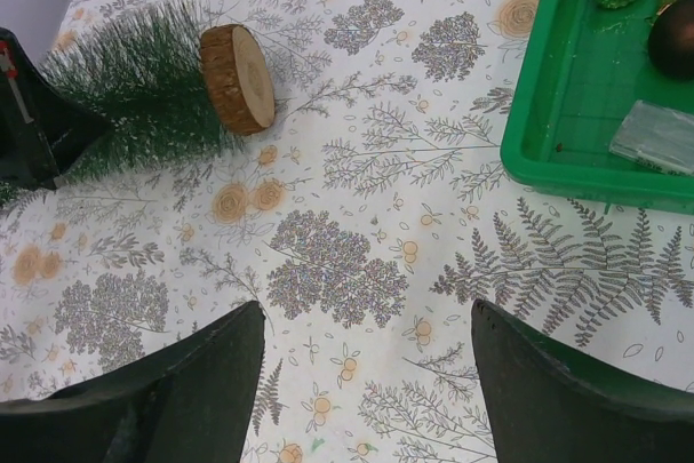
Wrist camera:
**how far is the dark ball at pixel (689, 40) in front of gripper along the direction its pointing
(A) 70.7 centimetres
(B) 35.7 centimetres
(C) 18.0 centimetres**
(C)

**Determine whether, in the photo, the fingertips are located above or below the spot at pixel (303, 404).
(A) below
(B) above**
(B)

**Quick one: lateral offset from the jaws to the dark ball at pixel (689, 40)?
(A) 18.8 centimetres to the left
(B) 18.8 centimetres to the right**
(B)

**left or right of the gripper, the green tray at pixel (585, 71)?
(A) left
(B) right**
(B)

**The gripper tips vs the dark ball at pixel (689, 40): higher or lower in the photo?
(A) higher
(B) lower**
(B)

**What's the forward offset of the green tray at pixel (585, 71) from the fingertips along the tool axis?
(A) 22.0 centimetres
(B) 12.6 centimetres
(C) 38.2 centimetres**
(A)

